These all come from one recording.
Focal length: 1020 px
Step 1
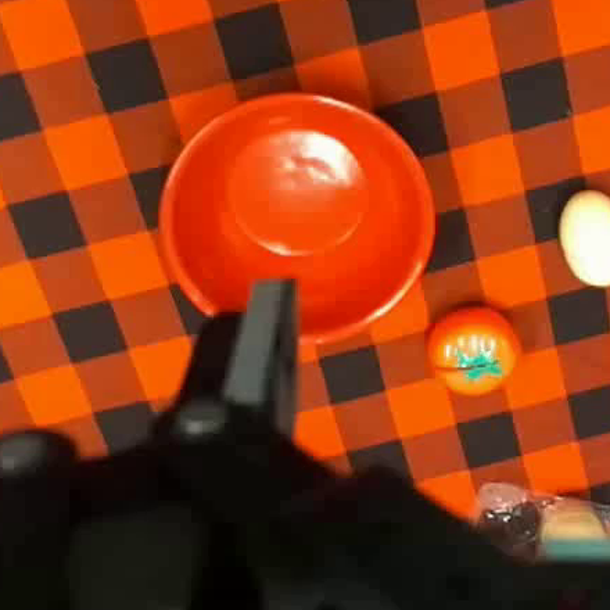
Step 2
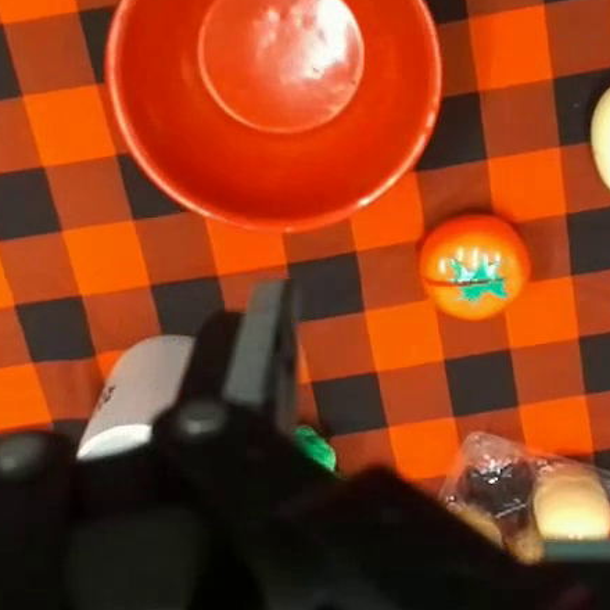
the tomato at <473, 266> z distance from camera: 55 centimetres.
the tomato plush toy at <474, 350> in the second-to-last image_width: 6 centimetres.
